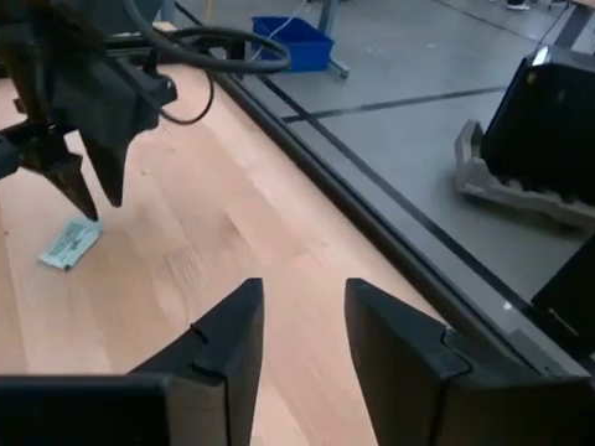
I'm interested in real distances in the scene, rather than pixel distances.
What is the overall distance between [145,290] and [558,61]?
1887 millimetres

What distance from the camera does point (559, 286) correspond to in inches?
57.35

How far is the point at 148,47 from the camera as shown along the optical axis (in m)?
0.25

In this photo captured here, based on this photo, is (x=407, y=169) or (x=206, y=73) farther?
(x=407, y=169)

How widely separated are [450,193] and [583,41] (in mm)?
992

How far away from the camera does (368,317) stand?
0.09m

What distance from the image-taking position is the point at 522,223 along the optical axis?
1.94m

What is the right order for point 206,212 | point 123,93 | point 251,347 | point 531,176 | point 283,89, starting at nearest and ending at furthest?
point 251,347 < point 123,93 < point 206,212 < point 531,176 < point 283,89

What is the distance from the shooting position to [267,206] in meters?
0.41

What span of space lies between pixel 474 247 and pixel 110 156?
1.69 metres

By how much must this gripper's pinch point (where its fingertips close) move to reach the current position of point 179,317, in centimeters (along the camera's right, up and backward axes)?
(-9.1, -5.2, -18.6)

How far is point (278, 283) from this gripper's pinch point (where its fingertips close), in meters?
0.23

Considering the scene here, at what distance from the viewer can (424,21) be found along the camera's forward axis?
4.29m

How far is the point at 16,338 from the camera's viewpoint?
25.7 centimetres

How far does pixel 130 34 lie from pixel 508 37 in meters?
4.99

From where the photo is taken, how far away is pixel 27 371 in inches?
9.60

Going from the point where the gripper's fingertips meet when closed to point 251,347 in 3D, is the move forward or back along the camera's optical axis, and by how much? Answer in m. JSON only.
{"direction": "back", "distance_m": 0.031}

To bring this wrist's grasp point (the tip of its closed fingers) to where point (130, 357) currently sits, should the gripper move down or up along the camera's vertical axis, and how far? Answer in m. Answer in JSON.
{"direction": "down", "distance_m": 0.073}

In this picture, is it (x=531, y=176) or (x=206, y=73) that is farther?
(x=531, y=176)

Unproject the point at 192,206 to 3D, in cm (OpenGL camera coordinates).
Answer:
(-10.3, 1.6, -38.7)

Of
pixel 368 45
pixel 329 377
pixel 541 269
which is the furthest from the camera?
pixel 368 45

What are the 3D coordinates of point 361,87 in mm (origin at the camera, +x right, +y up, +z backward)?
(429, 929, -2795)

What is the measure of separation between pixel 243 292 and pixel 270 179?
357 millimetres

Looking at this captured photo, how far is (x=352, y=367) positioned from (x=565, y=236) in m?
2.01

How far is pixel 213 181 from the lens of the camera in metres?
0.42

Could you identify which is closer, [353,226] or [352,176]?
[353,226]

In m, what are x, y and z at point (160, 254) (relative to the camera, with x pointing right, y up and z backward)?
(-0.118, -0.027, -0.335)
